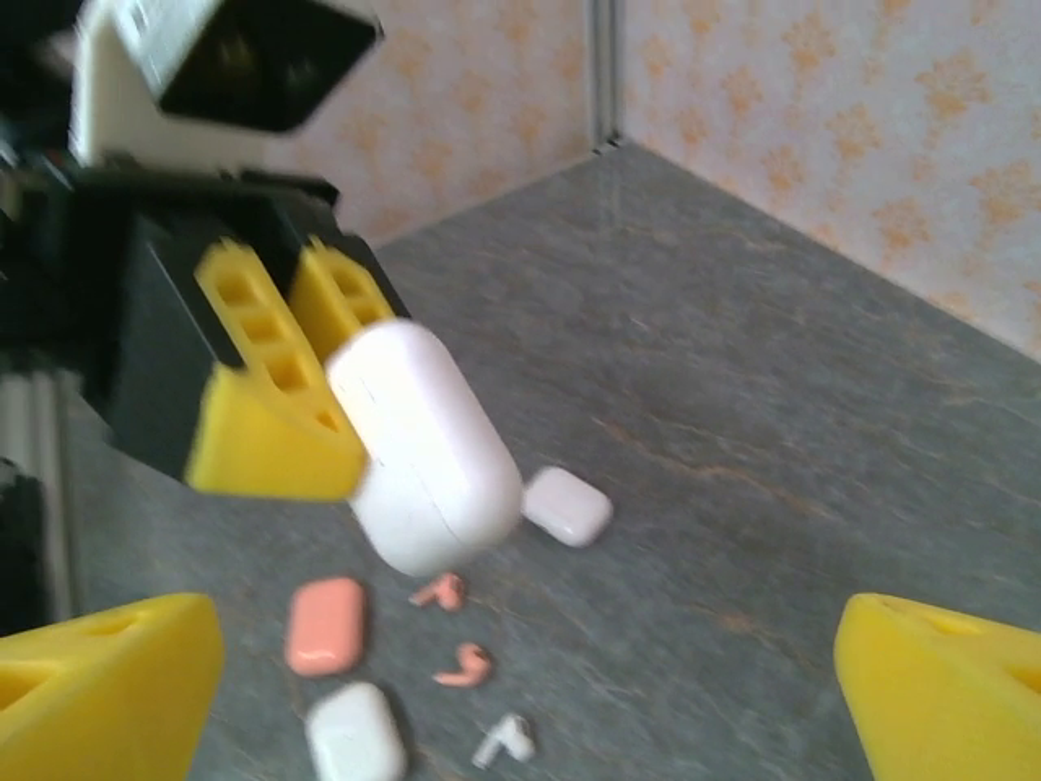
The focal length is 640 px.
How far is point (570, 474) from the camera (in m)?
0.455
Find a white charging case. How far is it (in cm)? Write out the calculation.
Pixel: (439, 497)
Edges: (348, 344), (474, 554)
Span in the image = √((474 - 348)² + (554 - 344)²) = 245 px
True span ≈ 5.8 cm
Depth = focal length · true span / span in the image = 640 · 5.8 / 245 = 15.2 cm
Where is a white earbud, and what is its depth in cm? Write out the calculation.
Pixel: (511, 736)
Edges: (480, 744), (531, 734)
Span in the image = √((531 - 480)² + (744 - 734)²) = 52 px
True span ≈ 3.0 cm
Depth = focal length · true span / span in the image = 640 · 3.0 / 52 = 36.9 cm
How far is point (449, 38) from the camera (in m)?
0.718
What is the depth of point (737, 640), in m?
0.377
